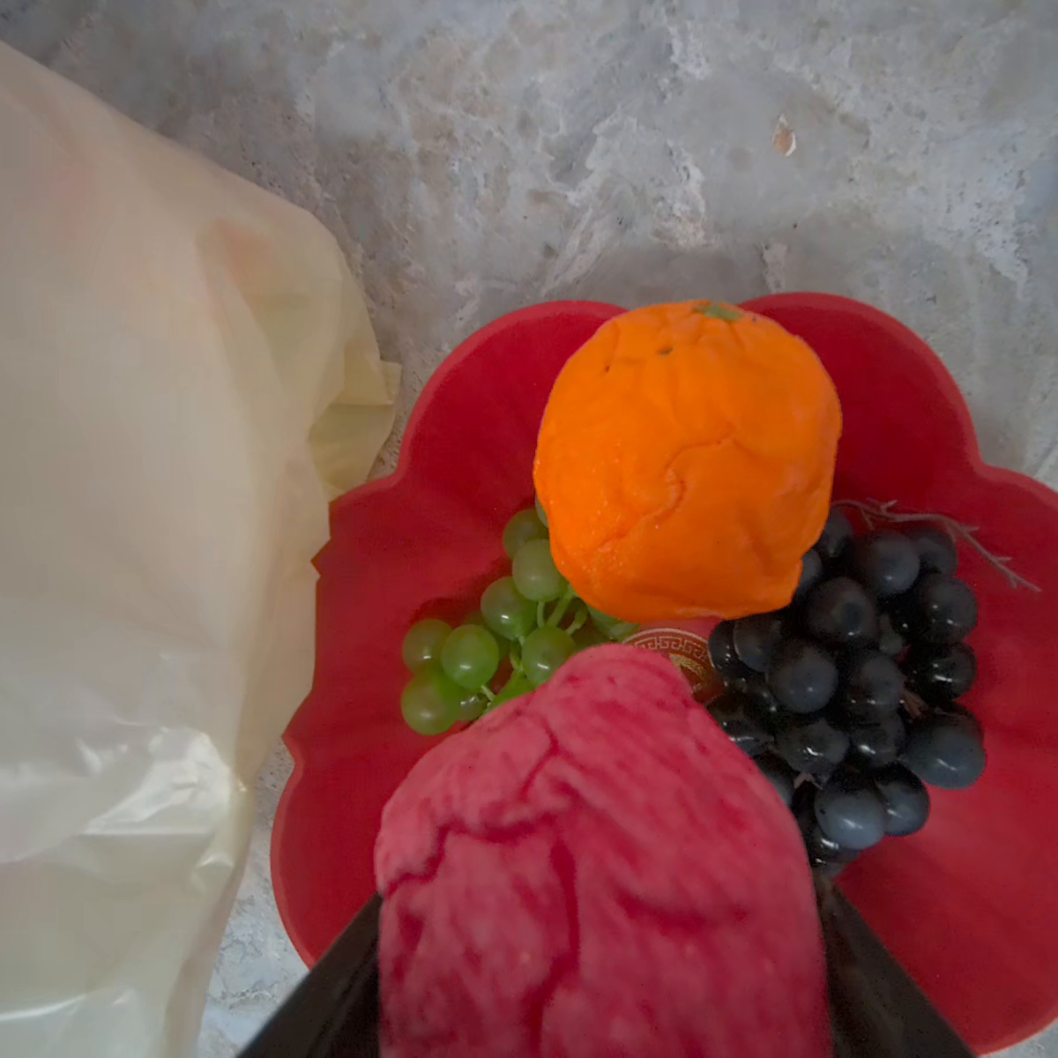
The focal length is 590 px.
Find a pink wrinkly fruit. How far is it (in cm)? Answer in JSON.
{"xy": [599, 871], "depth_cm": 6.8}
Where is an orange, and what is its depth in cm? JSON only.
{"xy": [681, 460], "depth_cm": 11.7}
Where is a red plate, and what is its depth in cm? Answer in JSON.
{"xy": [1011, 871], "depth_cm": 18.2}
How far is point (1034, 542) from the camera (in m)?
0.17
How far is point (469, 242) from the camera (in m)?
0.21
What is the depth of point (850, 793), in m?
0.16
